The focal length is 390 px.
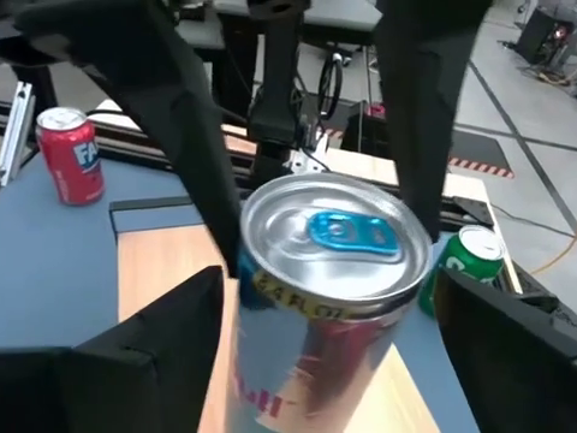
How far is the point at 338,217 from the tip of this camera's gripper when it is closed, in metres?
0.019

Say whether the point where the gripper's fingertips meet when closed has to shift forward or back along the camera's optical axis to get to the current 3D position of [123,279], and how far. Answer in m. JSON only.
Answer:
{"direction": "forward", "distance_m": 0.196}

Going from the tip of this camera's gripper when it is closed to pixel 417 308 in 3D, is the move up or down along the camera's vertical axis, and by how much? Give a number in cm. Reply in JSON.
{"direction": "down", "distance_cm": 10.1}

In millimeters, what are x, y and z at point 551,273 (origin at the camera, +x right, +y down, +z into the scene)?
(1235, 269, 1778)

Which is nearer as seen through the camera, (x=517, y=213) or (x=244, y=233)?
(x=244, y=233)

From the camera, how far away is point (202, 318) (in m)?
0.084

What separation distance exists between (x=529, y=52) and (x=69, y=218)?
487.9cm

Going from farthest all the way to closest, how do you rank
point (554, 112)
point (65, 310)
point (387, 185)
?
point (554, 112) > point (387, 185) > point (65, 310)

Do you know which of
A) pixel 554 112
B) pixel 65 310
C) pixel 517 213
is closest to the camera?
pixel 65 310

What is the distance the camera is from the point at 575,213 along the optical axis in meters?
2.182

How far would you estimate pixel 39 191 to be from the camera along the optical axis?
0.563 m

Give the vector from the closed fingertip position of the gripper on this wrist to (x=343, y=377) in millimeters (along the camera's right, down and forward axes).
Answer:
(2, 26, 0)

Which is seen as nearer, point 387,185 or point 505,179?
point 387,185

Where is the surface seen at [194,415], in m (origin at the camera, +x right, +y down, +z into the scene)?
(-0.020, 0.043, 0.083)

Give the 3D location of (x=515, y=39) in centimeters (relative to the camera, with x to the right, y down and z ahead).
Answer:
(275.0, -215.3, 461.2)

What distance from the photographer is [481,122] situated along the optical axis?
292.5 cm

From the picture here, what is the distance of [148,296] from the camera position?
0.297 meters

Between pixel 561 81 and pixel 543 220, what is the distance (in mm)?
2605

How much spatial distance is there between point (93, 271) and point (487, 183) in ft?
7.641

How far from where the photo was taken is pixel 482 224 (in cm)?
62.3

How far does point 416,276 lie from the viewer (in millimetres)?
98

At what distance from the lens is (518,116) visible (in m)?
3.106

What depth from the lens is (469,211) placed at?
640mm

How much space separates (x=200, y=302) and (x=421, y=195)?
6.9 cm

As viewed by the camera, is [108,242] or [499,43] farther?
[499,43]

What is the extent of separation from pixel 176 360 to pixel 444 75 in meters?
0.096
